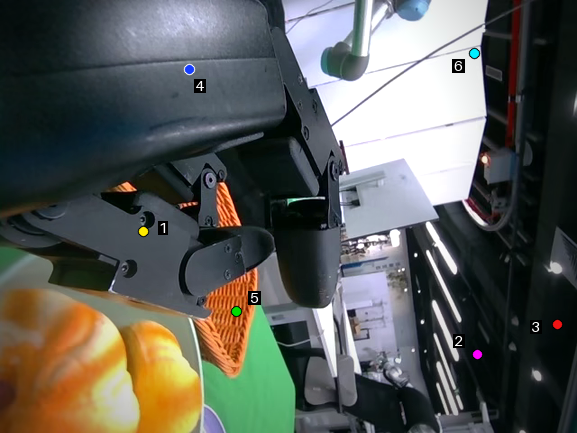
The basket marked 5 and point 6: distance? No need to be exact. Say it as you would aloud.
Seven feet
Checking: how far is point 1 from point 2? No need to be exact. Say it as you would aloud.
Twenty-one feet
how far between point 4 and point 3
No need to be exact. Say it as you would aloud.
Sixteen feet
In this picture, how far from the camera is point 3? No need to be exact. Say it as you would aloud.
Thirteen feet
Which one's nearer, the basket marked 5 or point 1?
Point 1
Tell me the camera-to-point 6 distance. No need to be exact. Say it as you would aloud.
Six feet
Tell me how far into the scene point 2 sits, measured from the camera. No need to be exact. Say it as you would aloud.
Eighteen feet
